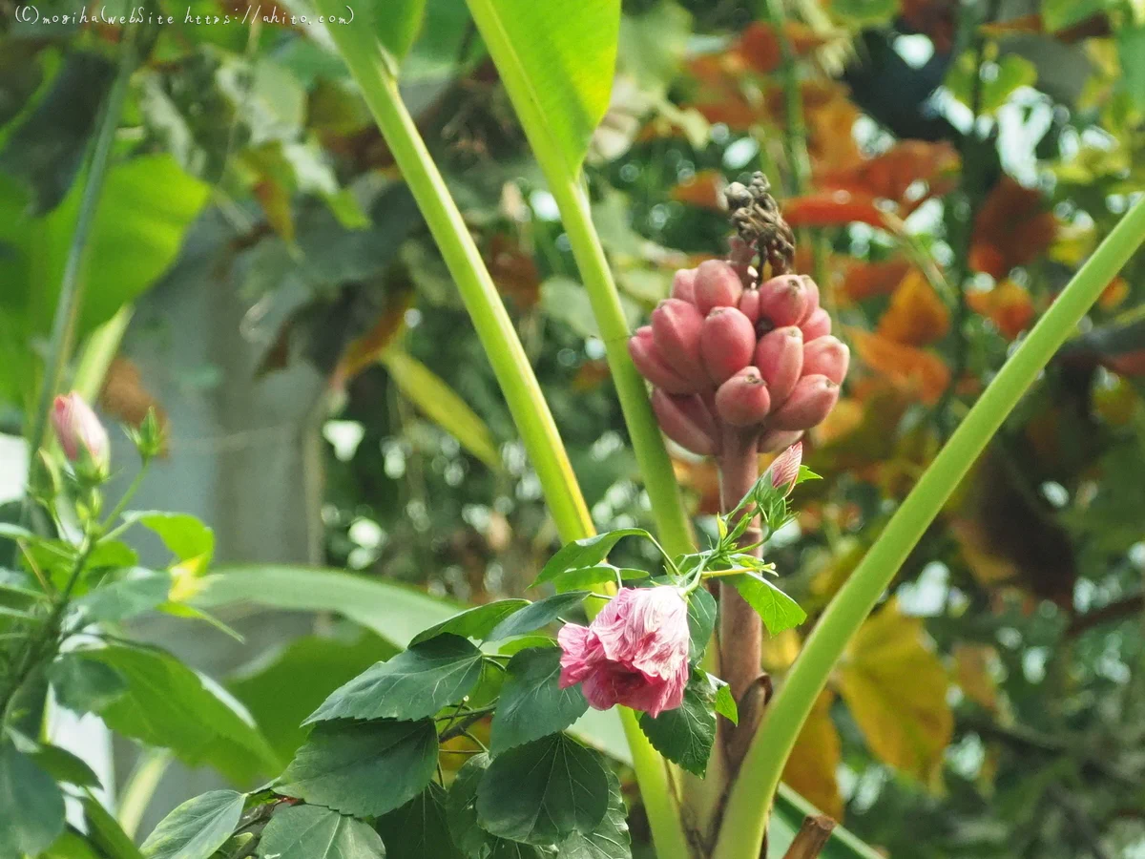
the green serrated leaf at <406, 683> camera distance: 0.809 m
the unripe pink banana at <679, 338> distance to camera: 0.962 m
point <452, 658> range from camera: 0.835 m
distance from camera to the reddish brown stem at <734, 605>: 0.971 m
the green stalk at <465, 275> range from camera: 1.012 m
